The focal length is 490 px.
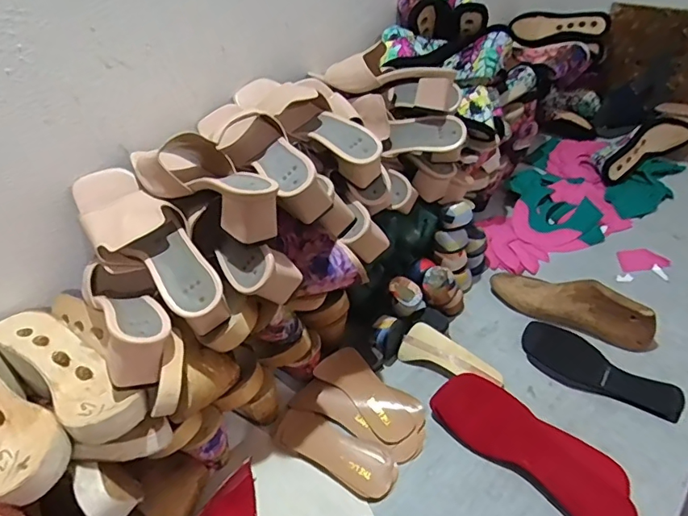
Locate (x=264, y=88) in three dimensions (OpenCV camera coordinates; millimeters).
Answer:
(-117, -249, 722)

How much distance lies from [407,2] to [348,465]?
0.807 meters

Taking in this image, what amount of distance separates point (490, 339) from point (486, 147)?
1.137ft

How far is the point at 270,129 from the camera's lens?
678mm

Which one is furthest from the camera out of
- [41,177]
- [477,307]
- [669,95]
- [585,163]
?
[669,95]

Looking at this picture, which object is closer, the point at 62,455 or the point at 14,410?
the point at 62,455

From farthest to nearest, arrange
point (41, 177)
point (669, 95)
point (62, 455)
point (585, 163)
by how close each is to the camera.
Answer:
point (669, 95) > point (585, 163) > point (41, 177) > point (62, 455)

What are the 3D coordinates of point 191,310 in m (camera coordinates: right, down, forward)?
(-0.157, 0.054, 0.508)

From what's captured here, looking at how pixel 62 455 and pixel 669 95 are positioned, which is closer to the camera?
pixel 62 455

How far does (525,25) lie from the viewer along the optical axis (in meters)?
1.281

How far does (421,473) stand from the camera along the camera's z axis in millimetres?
598

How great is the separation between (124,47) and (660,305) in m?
0.858

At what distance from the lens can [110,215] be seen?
55.6 centimetres

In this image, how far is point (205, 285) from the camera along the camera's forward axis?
52.1 centimetres

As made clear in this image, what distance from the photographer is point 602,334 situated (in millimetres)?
728

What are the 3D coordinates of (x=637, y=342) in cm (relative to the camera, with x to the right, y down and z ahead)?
(42.9, 12.3, 71.1)

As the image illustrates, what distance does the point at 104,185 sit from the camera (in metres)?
0.603

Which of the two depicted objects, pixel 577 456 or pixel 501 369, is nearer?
pixel 577 456

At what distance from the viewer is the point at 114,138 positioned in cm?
61.4

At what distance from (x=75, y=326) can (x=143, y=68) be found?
0.326 m

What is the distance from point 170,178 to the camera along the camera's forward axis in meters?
0.557

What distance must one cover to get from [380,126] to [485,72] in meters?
0.267

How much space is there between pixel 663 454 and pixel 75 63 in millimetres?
832
